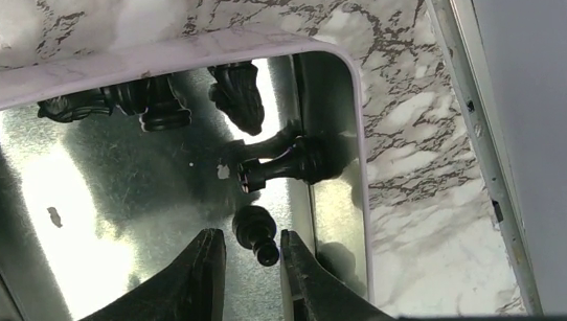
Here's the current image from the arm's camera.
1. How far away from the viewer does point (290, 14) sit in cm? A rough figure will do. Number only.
15
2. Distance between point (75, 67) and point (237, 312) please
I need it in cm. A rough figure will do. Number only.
12
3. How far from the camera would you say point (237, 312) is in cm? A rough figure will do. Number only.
19
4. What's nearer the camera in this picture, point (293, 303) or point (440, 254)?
point (293, 303)
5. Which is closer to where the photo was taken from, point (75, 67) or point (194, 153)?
point (75, 67)
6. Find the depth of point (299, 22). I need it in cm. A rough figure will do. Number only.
15
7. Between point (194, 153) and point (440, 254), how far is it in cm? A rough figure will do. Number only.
13
